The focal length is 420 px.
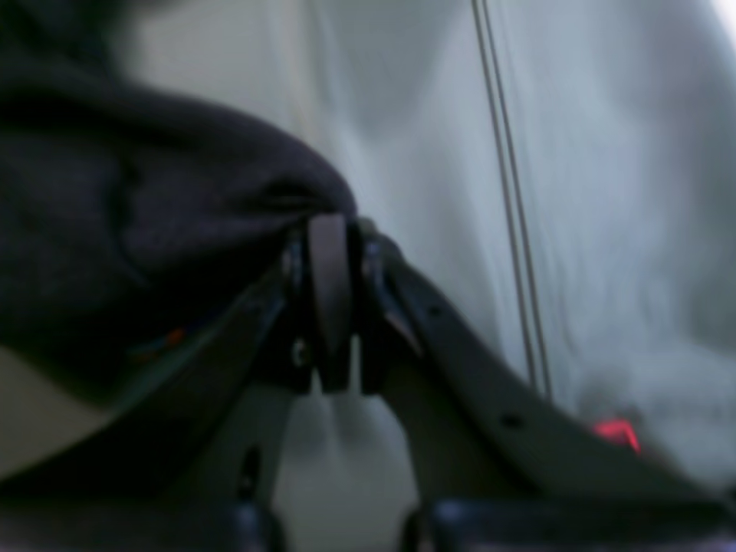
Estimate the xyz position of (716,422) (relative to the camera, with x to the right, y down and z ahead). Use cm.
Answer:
(19.5, 8.2, 24.3)

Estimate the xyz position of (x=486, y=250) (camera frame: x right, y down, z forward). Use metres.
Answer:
(0.070, -0.015, 0.253)

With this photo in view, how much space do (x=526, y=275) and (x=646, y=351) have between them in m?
0.080

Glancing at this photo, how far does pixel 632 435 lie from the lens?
23.6 centimetres

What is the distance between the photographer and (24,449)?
205 mm

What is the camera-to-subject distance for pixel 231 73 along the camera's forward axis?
0.261 m

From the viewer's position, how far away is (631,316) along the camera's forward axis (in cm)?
25.2

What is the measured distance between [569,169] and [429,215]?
0.307 ft

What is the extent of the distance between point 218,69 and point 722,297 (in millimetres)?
337

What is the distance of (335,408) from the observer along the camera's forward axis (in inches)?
9.03

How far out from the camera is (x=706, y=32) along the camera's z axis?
293 millimetres

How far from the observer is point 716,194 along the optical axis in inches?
10.67

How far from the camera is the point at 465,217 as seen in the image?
0.840ft

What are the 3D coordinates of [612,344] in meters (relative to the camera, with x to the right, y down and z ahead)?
(0.139, 0.039, 0.247)

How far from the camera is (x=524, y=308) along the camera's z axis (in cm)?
24.8

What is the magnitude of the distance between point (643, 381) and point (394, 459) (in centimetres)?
14.8

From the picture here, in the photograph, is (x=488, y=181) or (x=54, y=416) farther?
(x=488, y=181)

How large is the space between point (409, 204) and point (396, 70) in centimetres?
9.2

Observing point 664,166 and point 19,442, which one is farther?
point 664,166

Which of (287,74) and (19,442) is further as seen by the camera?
(287,74)
